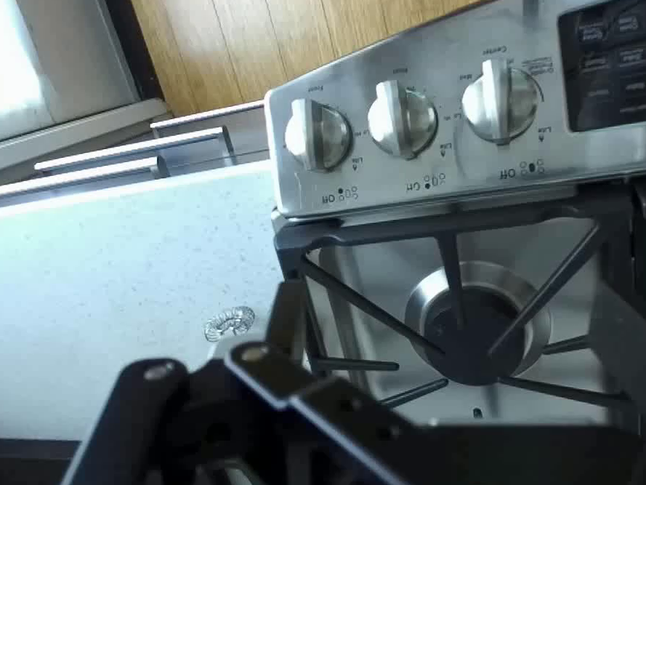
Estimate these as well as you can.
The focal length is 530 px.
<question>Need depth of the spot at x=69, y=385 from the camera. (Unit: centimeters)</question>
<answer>62.6 cm</answer>
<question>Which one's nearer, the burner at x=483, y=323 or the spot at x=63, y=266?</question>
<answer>the burner at x=483, y=323</answer>
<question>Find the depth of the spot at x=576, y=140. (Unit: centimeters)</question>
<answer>35.8 cm</answer>
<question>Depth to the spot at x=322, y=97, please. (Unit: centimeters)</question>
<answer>40.1 cm</answer>
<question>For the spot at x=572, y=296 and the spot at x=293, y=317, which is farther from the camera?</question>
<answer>the spot at x=572, y=296</answer>
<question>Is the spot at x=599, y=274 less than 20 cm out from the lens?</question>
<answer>no</answer>
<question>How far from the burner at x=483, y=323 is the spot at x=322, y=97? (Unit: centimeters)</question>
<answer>22.1 cm</answer>
